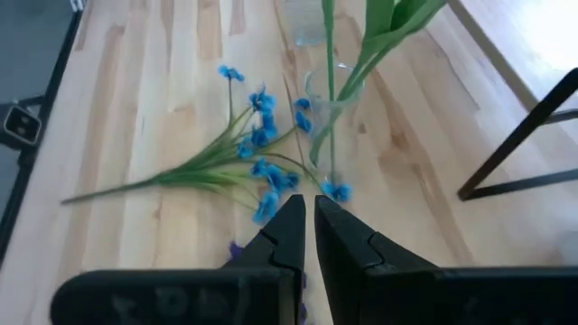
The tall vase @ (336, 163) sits 24.6 centimetres from the gripper's fingertips.
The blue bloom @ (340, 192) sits 21.4 centimetres from the gripper's fingertips.
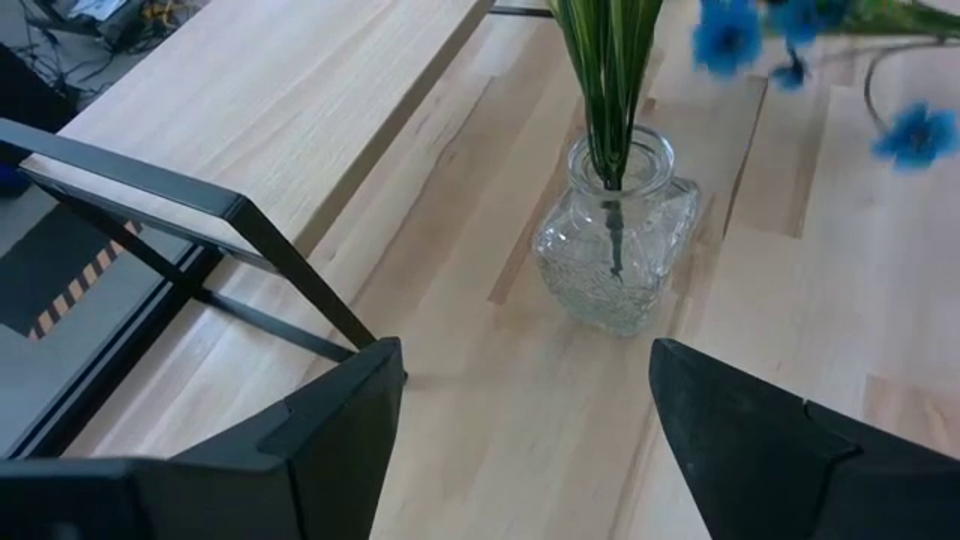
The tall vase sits 12.7 centimetres from the gripper's fingertips.
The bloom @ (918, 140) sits 37.5 centimetres from the gripper's fingertips.
